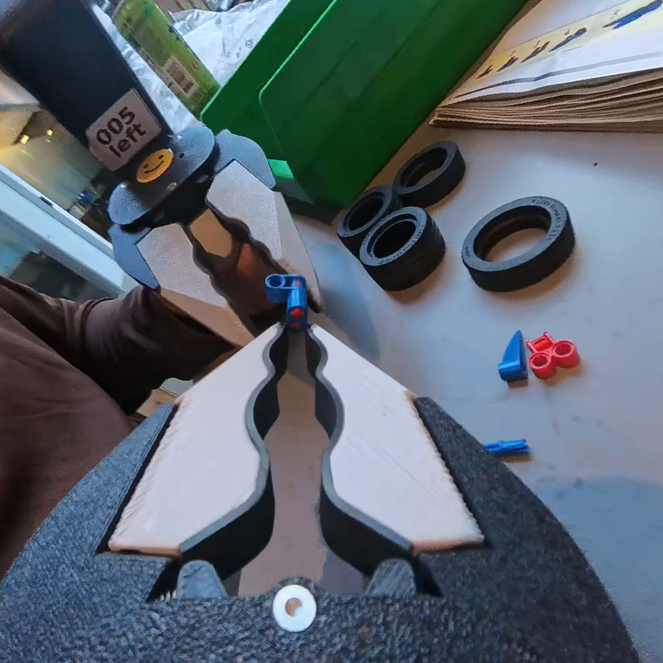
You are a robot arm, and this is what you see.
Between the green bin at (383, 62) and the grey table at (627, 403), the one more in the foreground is the grey table.
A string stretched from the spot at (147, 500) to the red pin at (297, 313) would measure 87 mm.
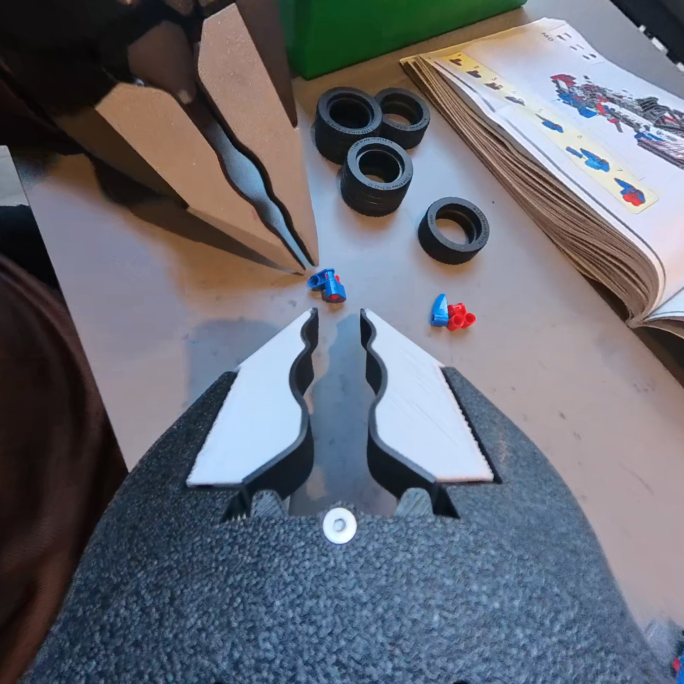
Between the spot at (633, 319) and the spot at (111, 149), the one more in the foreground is the spot at (111, 149).
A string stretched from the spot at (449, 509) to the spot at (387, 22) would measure 313 mm.
